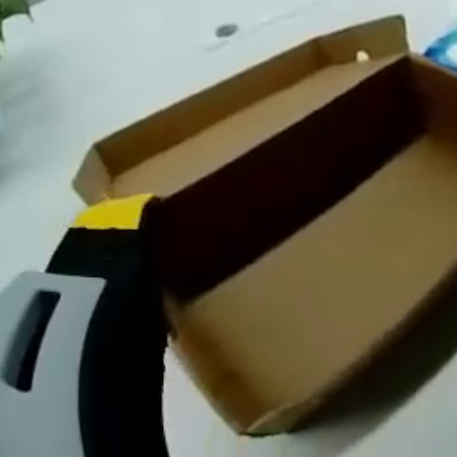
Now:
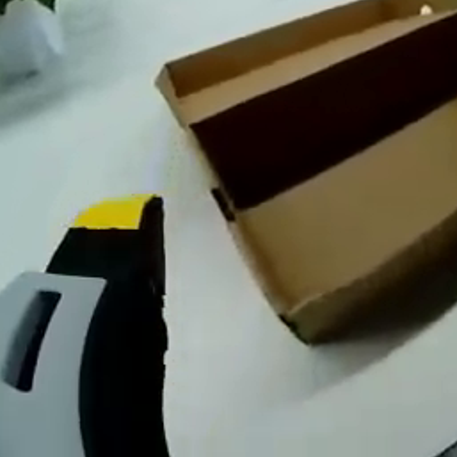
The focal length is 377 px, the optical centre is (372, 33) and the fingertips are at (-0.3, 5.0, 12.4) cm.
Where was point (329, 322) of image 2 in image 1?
[300, 417]
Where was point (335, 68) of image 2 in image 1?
[270, 141]
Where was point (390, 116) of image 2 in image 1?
[337, 180]
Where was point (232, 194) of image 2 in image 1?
[174, 292]
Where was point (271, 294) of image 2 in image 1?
[227, 416]
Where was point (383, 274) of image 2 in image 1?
[358, 363]
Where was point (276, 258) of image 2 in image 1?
[238, 352]
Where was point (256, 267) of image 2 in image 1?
[208, 388]
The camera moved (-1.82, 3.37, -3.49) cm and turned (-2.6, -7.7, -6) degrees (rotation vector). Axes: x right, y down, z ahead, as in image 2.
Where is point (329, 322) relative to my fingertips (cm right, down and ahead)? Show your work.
Same point in image 1: (300, 417)
Lens distortion: too large to triangulate
Depth by eye ≈ 17.6 cm
Right of the camera ≈ -2.6 cm
Down from the camera ≈ 17.3 cm
Offset = (right, down, depth) - fingertips = (-2.6, 17.3, 17.6) - (-0.3, 5.0, 12.4) = (-2.3, 12.3, 5.2) cm
Would closing now pinch that exact spot? no
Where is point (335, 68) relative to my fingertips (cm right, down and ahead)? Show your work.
Same point in image 1: (270, 141)
Lens distortion: too large to triangulate
Depth by eye ≈ 29.9 cm
Right of the camera = (x - centre x) * depth / focal length = (335 - 372) * 29.9 / 377 = -2.9 cm
Down from the camera = (y - centre y) * depth / focal length = (68 - 33) * 29.9 / 377 = 2.8 cm
Offset = (right, down, depth) - fingertips = (-2.9, 2.8, 29.9) - (-0.3, 5.0, 12.4) = (-2.6, -2.2, 17.5) cm
Would closing now pinch that exact spot? no
